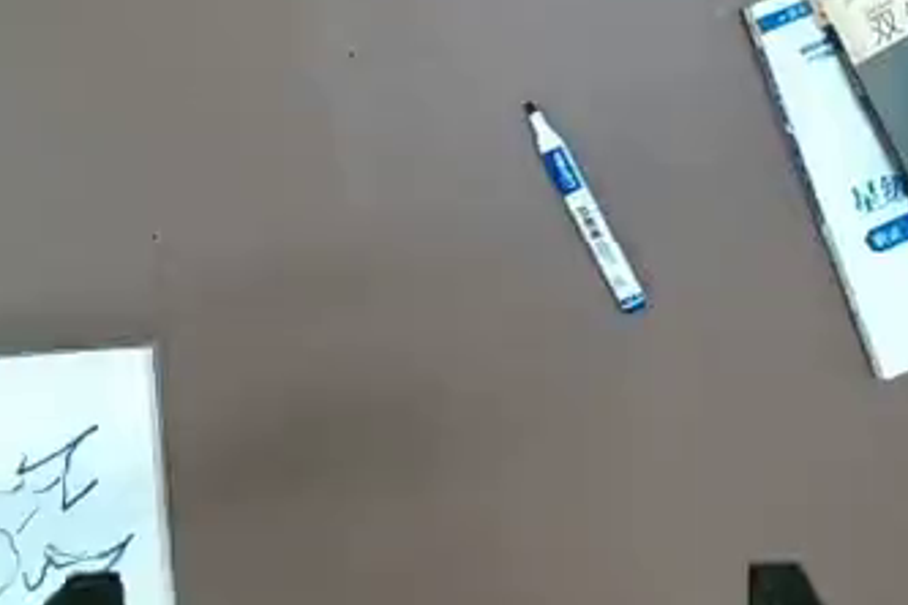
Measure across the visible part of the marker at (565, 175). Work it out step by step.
Actual size ≈ 13.8 cm
Endpoints: (527, 102), (636, 309)
Size in pixels = √((636 − 527)² + (309 − 102)²) = 234 px
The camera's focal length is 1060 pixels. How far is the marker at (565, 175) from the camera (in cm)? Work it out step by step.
Depth = focal length × actual size ÷ size in pixels = 1060 × 13.8 ÷ 234 = 62.5 cm
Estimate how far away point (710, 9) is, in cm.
62.2
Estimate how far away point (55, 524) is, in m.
0.611
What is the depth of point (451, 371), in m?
0.628
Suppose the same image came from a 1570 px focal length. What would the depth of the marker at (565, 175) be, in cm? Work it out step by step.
Depth = focal length × actual size ÷ size in pixels = 1570 × 13.8 ÷ 234 = 92.6 cm
